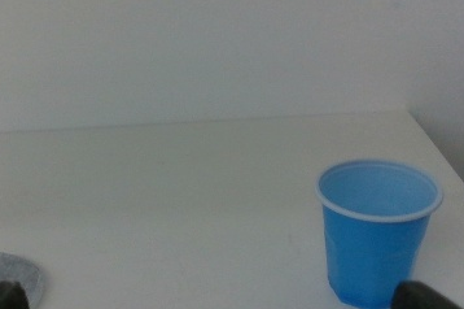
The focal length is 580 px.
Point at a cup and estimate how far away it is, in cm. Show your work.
Position in the image: (380, 196)
Endpoints: (335, 293), (392, 162)
Size in the image = sqrt((392 - 335)**2 + (293 - 162)**2) = 143 px
Real size ~ 8.8 cm
Distance from the camera = focal length * real size / size in the image = 580 * 8.8 / 143 = 35.7 cm
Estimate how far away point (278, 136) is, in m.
0.593
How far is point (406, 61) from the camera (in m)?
0.605
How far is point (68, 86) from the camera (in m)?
0.628
